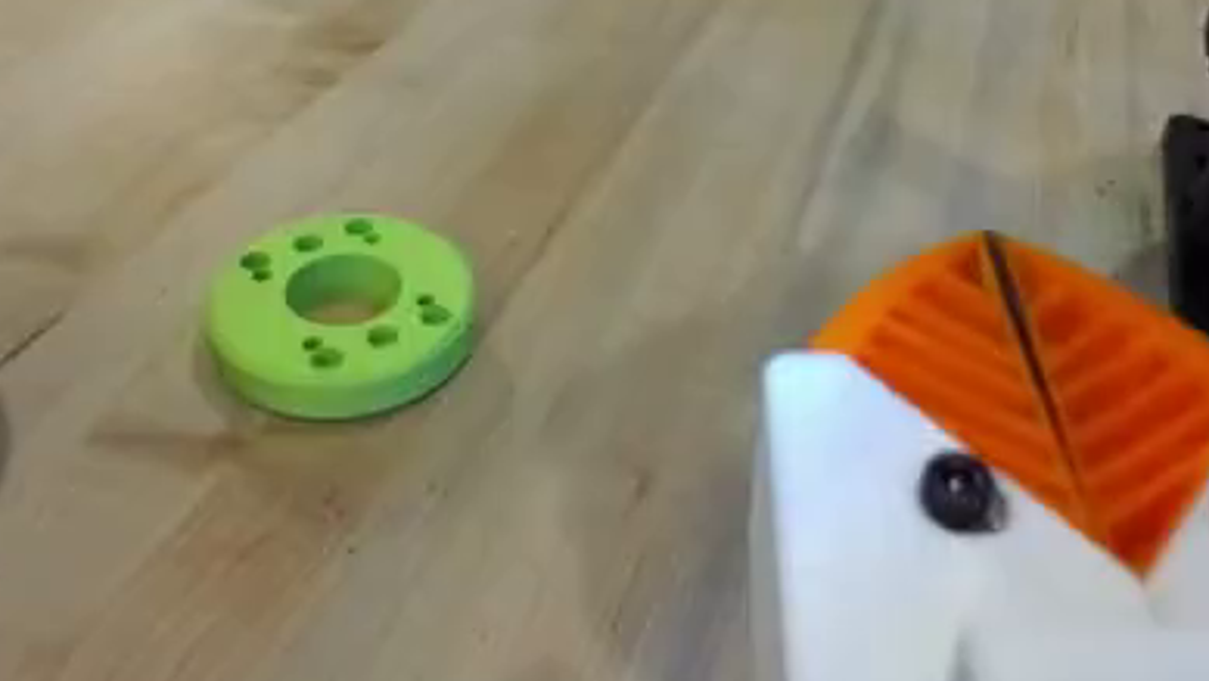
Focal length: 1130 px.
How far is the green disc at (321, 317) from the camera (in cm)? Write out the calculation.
Actual span ≈ 8.5 cm
Endpoints: (206, 317), (473, 317)
Span in pixels = 473 − 206 = 267 px
Depth = focal length × actual span / span in pixels = 1130 × 8.5 / 267 = 36.0 cm
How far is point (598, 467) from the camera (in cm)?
36.0
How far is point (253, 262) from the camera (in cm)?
39.5
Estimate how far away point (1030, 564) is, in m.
0.107
